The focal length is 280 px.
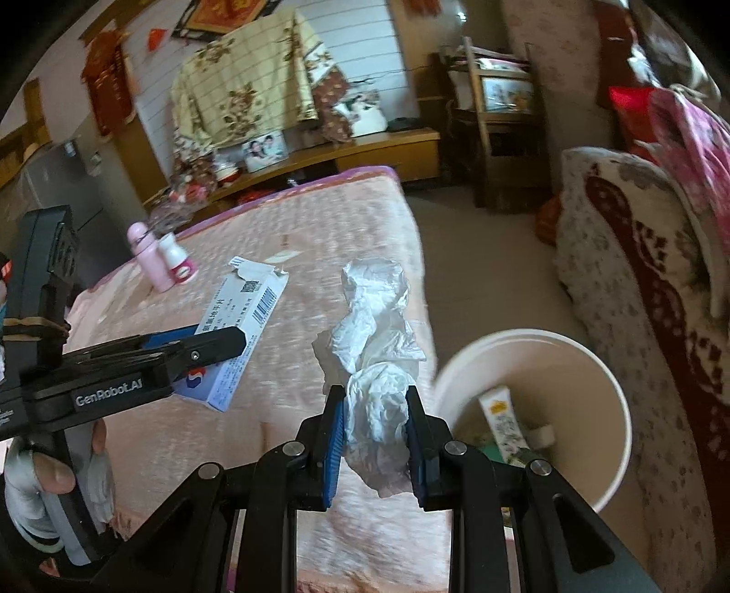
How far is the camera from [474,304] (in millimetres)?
884

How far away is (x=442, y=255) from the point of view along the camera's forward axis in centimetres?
109.6

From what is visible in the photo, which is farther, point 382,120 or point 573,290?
point 382,120

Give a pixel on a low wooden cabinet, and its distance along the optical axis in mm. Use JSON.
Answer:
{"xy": [365, 154], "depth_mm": 1241}

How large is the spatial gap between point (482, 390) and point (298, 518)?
1.098 ft

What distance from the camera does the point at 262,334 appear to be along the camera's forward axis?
0.324 m

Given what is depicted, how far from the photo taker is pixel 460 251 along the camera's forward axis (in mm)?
1091

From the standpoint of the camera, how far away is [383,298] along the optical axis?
142 mm

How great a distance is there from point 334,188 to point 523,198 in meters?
1.020

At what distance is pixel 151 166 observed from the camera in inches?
52.34

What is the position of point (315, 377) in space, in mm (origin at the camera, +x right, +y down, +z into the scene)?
(-49, 51, 263)

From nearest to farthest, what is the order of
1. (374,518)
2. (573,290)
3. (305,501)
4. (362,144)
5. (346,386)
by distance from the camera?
(305,501), (346,386), (374,518), (573,290), (362,144)

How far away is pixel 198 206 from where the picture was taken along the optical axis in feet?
4.288

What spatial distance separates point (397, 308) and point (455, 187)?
169.5 centimetres

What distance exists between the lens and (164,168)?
4.492 feet

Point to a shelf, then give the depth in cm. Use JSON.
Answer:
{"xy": [497, 119], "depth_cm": 93.8}

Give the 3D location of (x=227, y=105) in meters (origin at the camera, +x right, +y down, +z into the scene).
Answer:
(-0.801, -1.251, 1.094)

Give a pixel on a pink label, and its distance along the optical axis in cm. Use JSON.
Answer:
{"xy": [180, 260], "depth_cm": 45.9}

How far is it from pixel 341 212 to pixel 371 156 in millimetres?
970

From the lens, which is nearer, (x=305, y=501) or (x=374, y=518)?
(x=305, y=501)

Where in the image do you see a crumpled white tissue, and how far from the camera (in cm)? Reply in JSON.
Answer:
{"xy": [374, 365], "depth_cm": 11.9}

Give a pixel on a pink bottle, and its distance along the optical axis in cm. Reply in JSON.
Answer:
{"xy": [148, 260], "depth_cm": 44.3}

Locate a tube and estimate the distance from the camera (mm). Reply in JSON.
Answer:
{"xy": [504, 424], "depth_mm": 380}
